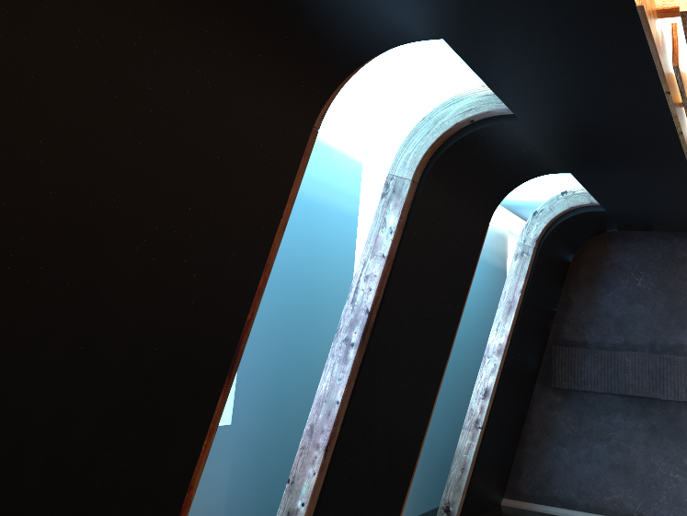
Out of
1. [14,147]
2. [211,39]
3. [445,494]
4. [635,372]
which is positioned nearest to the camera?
[14,147]

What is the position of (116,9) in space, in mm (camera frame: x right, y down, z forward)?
(-761, -818, 2598)

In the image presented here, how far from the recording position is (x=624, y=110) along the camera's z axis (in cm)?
451

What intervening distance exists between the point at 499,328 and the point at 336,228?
7.42 ft

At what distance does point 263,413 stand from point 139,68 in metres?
3.58

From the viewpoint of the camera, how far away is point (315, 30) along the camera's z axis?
3.38m

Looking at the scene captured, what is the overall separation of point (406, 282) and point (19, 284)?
3.13 m

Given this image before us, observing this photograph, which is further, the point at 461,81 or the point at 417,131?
the point at 461,81

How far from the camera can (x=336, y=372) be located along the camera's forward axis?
5189 mm

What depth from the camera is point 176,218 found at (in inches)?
127

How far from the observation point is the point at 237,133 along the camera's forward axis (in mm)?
3384

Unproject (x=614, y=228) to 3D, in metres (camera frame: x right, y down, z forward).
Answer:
(3.05, -0.33, 9.16)

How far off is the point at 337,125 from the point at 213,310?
3412 millimetres

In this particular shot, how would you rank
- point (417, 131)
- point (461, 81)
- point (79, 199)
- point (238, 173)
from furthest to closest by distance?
1. point (461, 81)
2. point (417, 131)
3. point (238, 173)
4. point (79, 199)

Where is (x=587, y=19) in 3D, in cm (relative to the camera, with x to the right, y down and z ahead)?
(102, -98, 325)

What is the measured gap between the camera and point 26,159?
2518 millimetres

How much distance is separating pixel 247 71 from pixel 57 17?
99cm

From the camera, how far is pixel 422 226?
540 cm

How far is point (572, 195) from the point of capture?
794cm

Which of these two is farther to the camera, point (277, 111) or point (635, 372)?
point (635, 372)

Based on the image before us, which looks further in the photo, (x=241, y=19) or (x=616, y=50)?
(x=616, y=50)

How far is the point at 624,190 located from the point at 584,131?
1.98 metres

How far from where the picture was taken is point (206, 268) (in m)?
3.50
